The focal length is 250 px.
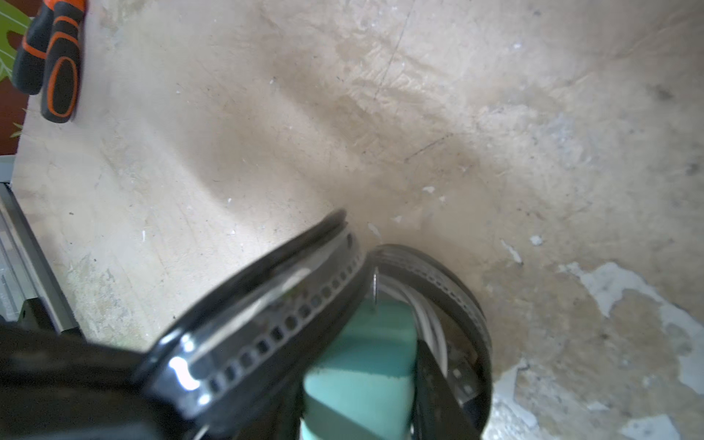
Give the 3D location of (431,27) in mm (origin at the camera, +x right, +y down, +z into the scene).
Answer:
(38, -83, 115)

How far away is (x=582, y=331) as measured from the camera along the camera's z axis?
0.094 metres

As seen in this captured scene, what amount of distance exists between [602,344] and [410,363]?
7.4cm

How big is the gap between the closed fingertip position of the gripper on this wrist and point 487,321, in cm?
6.0

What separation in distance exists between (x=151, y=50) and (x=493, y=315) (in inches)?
11.68

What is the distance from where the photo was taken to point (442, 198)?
0.113 m

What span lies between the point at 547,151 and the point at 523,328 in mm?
67

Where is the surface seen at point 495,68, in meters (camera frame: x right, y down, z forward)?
(0.062, -0.060, 0.105)

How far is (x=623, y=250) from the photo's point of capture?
8.9 cm

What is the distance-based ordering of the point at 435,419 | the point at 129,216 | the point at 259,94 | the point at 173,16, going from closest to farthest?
the point at 435,419 → the point at 259,94 → the point at 173,16 → the point at 129,216

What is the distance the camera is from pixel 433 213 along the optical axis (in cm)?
11.5

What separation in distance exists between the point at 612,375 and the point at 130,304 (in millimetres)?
317

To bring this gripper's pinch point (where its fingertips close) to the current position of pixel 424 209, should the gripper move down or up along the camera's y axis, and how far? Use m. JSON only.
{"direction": "up", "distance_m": 0.055}

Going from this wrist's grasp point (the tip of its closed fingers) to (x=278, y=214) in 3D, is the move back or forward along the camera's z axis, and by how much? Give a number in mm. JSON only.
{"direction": "forward", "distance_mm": 56}

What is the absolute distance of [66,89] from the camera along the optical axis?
0.245 metres

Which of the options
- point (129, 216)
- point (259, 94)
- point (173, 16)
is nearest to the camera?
point (259, 94)

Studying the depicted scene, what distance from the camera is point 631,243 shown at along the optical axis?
8.8 cm

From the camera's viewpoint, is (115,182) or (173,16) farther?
(115,182)

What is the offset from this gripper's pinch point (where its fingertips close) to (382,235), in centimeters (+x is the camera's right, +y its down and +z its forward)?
(1.6, -4.3, 3.0)

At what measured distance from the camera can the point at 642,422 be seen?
0.087m

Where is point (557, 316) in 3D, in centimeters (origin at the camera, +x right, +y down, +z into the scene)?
(8.1, 3.5, 9.7)

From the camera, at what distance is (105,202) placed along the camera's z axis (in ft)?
0.768

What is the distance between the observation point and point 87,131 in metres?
0.246

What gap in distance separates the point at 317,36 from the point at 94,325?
0.322 metres

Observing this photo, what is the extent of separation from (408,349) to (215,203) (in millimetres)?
154

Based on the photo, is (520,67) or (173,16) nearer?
(520,67)

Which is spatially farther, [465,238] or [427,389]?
[465,238]
